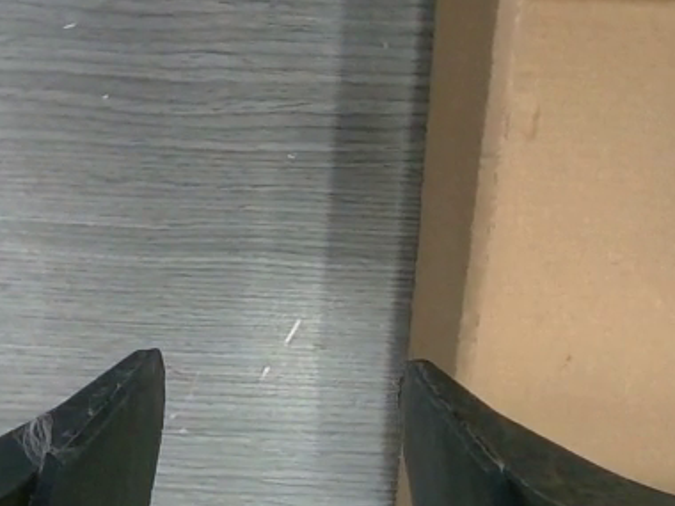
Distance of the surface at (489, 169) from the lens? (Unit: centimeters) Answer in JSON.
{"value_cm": 16.1}
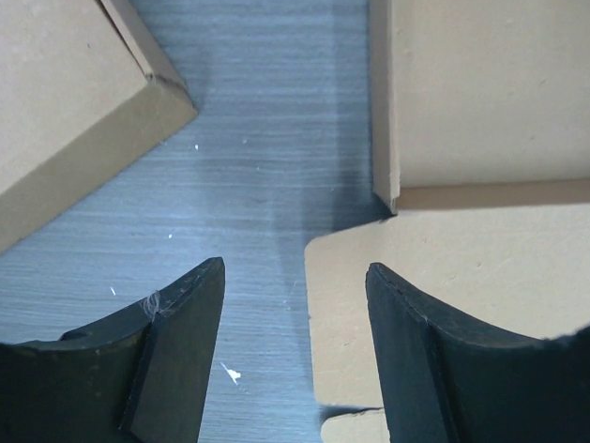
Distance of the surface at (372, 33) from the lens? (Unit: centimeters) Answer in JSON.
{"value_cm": 25.4}
